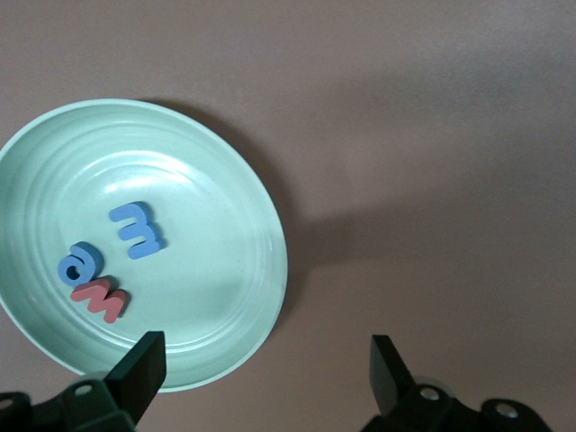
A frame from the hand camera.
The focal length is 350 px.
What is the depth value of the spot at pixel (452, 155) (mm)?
Approx. 219 mm.
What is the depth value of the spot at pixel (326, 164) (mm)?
Approx. 224 mm.
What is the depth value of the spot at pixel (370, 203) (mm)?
Approx. 230 mm.
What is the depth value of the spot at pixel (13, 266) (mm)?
Approx. 238 mm.
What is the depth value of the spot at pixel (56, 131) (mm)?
Approx. 210 mm.
